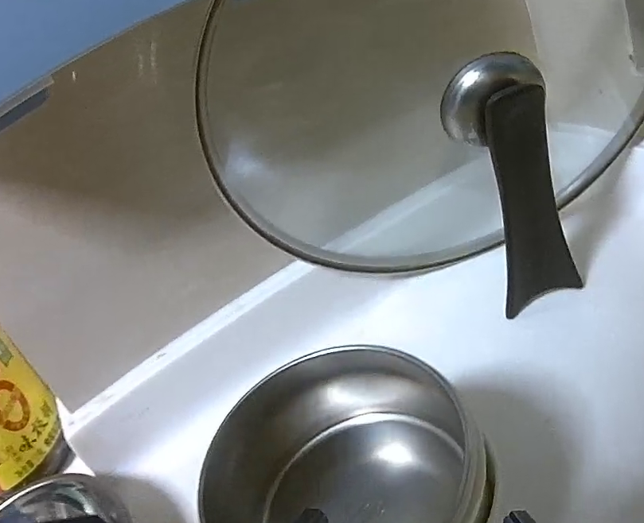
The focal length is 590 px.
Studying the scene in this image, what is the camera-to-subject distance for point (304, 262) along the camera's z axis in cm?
44.3

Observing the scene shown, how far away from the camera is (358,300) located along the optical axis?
46.2 centimetres

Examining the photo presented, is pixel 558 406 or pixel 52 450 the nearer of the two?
pixel 558 406

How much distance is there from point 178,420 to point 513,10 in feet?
1.413

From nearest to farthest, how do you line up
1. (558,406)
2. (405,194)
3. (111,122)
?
1. (558,406)
2. (111,122)
3. (405,194)

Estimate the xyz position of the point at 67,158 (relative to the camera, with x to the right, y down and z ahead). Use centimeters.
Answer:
(-16.0, -7.0, 34.6)

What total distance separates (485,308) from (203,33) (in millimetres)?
267

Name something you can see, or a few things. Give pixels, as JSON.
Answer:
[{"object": "glass lid", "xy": [439, 63]}]

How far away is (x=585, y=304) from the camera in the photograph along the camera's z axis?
379mm

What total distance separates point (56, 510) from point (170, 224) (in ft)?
0.682

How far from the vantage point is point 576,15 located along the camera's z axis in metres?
0.434

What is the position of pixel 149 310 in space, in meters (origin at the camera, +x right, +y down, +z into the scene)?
(-0.120, 0.030, 0.401)

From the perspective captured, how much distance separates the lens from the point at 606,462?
0.885ft

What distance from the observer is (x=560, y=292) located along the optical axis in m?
0.398

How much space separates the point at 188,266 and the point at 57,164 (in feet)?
0.386

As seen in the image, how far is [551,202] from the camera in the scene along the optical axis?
1.151 feet

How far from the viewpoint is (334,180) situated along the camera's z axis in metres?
0.436

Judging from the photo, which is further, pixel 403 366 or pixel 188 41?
pixel 188 41
